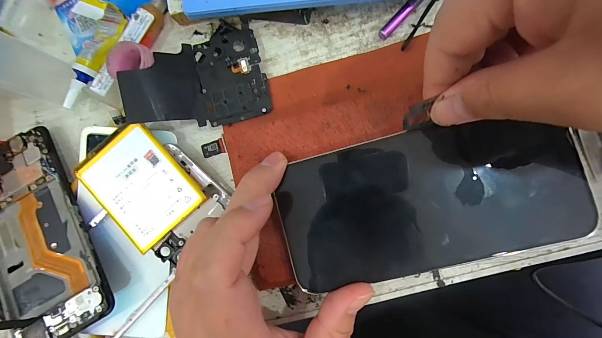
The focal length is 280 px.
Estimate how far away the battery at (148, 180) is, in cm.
19.6
